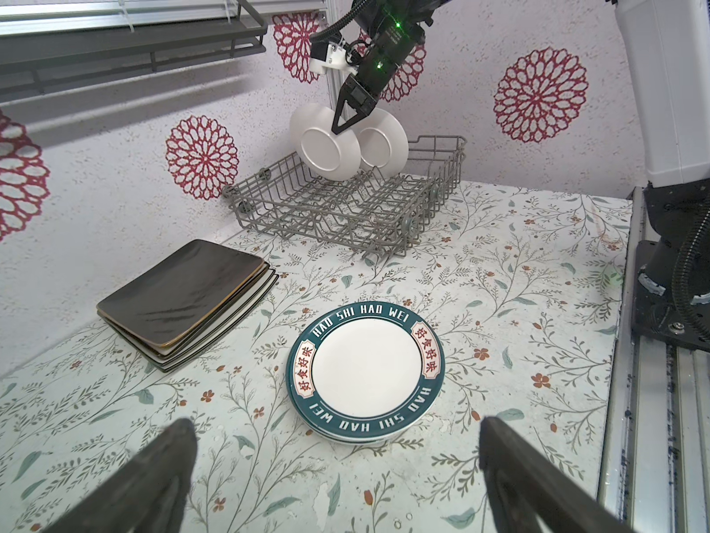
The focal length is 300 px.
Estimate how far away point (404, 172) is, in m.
0.92
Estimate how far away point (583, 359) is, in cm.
34.5
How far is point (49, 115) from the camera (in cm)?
47.9
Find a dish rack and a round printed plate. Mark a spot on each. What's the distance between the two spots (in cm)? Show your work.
Dish rack: at (371, 213), depth ≈ 69.1 cm
Round printed plate: at (364, 363), depth ≈ 37.1 cm
Offset across the image ≈ 22.8 cm
Depth offset = 69.1 - 37.1 = 32.0 cm
Total distance = √(offset across the image² + depth offset²) = √(22.8² + 32.0²) = 39.3 cm
